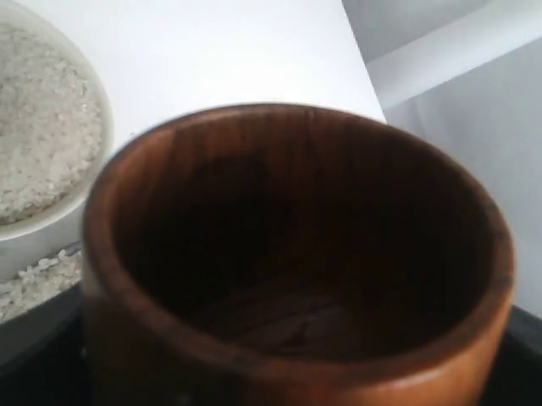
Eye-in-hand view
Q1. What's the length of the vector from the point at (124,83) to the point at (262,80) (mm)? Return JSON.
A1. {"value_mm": 145}

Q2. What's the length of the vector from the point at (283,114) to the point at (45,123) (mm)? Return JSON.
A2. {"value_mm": 175}

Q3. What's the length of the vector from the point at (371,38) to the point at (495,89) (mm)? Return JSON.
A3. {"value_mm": 182}

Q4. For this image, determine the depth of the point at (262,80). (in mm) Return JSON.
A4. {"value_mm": 407}

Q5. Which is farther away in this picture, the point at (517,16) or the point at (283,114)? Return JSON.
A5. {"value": "point at (517,16)"}

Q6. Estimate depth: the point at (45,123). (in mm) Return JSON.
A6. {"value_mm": 224}

